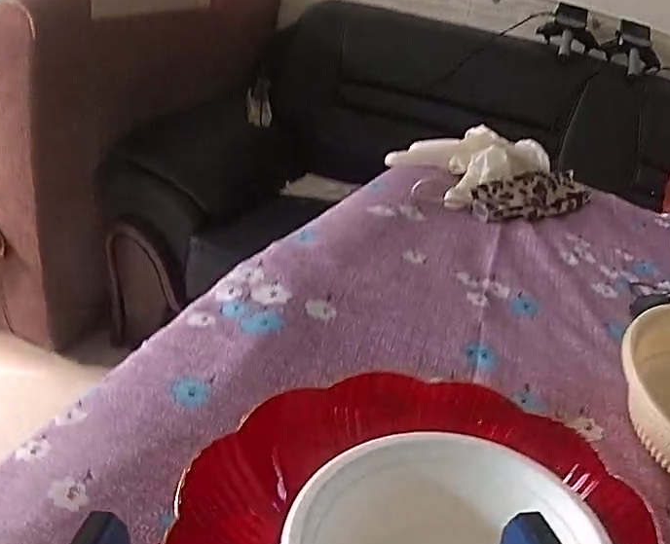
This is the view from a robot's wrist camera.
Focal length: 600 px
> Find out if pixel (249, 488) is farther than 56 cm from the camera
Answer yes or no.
no
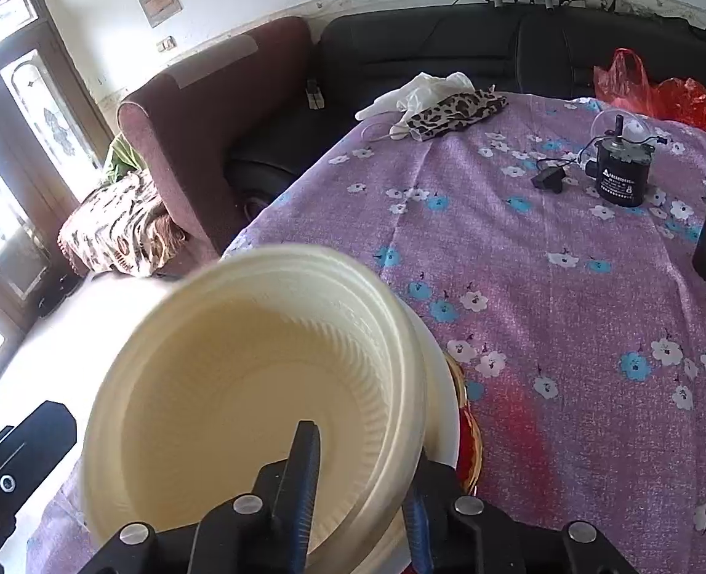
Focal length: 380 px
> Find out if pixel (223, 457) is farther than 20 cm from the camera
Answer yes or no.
no
